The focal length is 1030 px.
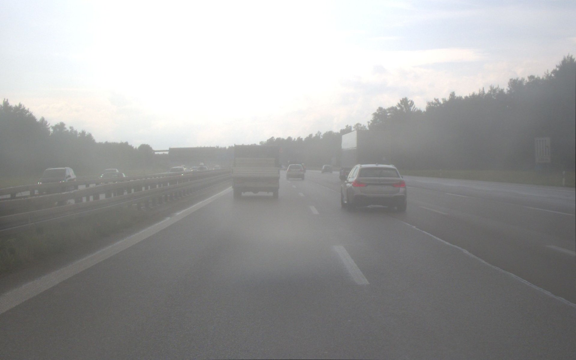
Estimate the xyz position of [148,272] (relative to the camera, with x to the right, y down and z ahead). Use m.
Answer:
(-1.88, 1.30, 14.02)

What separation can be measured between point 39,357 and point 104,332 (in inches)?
49.9

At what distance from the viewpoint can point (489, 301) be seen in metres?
11.2

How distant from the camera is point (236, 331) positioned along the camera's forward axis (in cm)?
913

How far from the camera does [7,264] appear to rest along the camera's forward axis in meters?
13.9

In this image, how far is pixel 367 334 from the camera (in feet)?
29.3

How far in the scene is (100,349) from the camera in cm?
824

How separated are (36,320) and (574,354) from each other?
4917mm

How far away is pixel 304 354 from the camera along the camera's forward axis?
316 inches

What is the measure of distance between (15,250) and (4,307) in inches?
163

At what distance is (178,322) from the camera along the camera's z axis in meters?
9.73

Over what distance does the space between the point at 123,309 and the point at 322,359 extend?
3276mm

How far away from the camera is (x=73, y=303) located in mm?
10900

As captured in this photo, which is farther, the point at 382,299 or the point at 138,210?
the point at 138,210

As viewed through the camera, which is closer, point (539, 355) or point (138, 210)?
point (539, 355)

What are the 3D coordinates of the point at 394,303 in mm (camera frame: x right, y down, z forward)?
(1161, 1345, 10967)

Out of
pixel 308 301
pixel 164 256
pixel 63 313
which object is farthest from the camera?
pixel 164 256

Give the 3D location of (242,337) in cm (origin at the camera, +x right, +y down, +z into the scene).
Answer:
(-38, 138, 888)

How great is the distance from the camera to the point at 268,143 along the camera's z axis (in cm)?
4498

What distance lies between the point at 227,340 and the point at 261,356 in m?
0.64

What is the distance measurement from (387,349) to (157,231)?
48.3 feet

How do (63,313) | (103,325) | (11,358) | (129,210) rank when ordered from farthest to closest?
(129,210)
(63,313)
(103,325)
(11,358)

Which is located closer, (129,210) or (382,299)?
(382,299)
